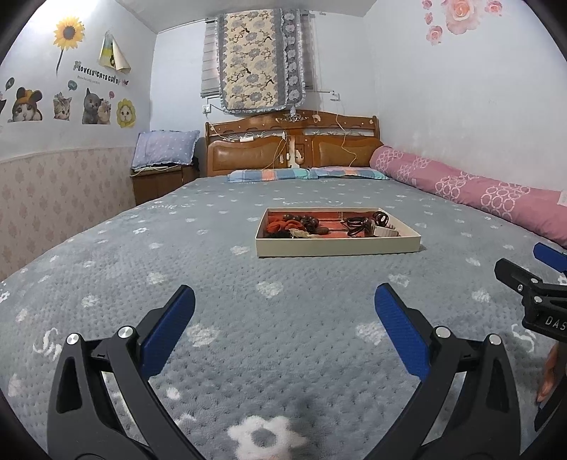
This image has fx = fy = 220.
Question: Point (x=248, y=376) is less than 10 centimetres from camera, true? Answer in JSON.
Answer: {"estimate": false}

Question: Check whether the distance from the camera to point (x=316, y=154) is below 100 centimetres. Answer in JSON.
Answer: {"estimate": false}

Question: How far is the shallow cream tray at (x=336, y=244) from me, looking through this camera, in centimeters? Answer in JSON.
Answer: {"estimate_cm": 39}

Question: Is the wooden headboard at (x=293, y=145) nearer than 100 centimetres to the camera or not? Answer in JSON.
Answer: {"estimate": false}

